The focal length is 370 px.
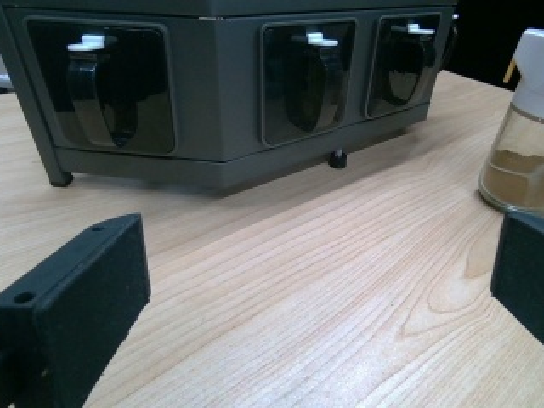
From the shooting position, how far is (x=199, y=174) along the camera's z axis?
22.3cm

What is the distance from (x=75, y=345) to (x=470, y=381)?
0.15 m

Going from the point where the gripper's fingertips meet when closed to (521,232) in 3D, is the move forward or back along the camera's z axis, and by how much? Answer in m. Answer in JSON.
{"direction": "back", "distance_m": 0.030}

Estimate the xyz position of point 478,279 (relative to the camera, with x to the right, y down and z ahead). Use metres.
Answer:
(0.110, 0.040, 0.192)

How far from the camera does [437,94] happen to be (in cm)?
46.1

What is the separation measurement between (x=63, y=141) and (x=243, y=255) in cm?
13.0

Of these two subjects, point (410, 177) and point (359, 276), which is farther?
point (410, 177)

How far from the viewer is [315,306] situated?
172mm

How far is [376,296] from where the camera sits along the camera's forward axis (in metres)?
0.18

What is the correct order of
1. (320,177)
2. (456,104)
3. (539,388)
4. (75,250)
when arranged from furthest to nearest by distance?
(456,104) > (320,177) > (539,388) > (75,250)

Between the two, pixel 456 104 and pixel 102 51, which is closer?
pixel 102 51

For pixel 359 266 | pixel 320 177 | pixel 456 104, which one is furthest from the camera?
pixel 456 104

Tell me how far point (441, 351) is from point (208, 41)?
0.18 metres

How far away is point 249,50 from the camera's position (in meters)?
0.19

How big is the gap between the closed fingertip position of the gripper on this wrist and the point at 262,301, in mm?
73

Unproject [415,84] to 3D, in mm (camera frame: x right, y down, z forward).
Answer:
(104, -86, 263)

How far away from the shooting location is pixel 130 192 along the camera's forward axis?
0.24 meters

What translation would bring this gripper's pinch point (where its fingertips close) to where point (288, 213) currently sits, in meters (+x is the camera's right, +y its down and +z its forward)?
(-0.002, -0.002, 0.120)

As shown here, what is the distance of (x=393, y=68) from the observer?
259 mm

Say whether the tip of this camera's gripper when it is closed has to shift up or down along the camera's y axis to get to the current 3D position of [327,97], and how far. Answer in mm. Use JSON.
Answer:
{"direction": "up", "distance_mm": 68}

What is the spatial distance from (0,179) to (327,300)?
22.5cm

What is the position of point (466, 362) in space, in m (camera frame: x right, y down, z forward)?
(0.081, 0.067, 0.151)

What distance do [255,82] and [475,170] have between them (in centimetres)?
20.2

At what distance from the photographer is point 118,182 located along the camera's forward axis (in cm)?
25.2

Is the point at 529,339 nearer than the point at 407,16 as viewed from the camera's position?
Yes

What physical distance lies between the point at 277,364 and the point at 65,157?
0.594 ft

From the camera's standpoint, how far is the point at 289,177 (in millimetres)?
269
